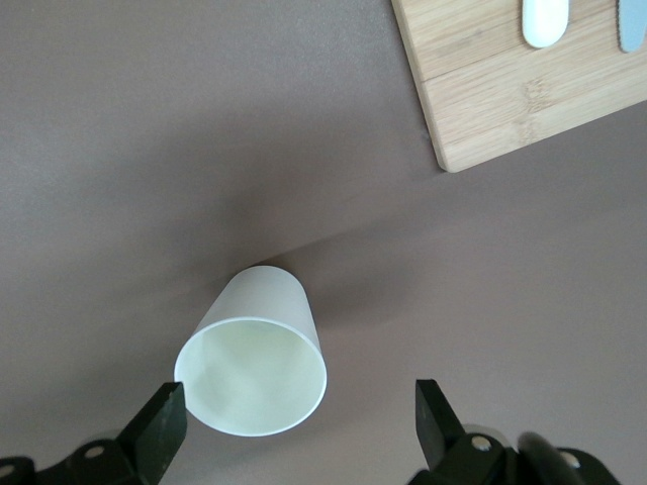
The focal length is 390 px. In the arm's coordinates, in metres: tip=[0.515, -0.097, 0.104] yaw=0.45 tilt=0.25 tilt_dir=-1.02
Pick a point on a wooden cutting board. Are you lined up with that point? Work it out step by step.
Wooden cutting board: at (505, 91)
Going straight down, the gripper lands at: (301, 325)
Gap right in the image: about 0.115 m
Gap up in the image: about 0.116 m
Image right, in the arm's axes = (cos(yaw), sin(yaw)) = (cos(0.45), sin(0.45)) = (0.900, 0.435)
Image up, in the arm's axes = (-sin(yaw), cos(yaw)) = (-0.435, 0.900)
Move = gap right * image right + gap up * image up = 0.115 * (0.900, 0.435) + 0.116 * (-0.435, 0.900) = (0.053, 0.154) m
Target = tip + move = (0.515, -0.097) + (0.053, 0.154) = (0.568, 0.057) m
Distance to move = sqrt(0.053^2 + 0.154^2) = 0.163 m
Lined up (within 0.02 m)? 0.163 >= 0.02, so no
